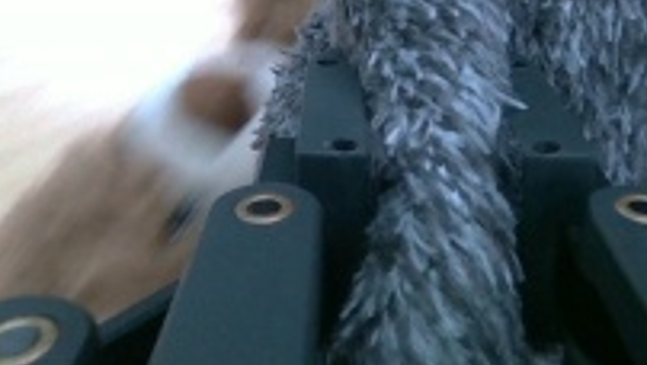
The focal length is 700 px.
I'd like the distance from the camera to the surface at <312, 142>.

About 83 millimetres.

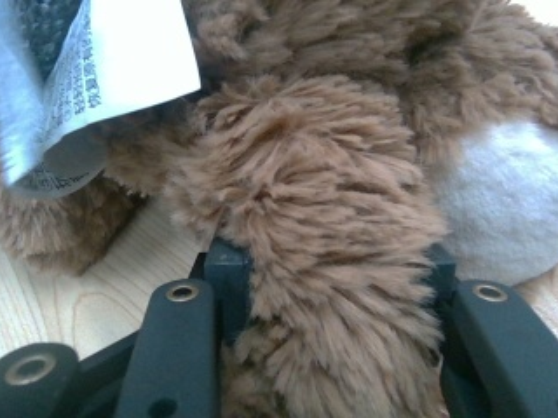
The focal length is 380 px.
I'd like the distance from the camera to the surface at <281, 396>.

About 69 millimetres.

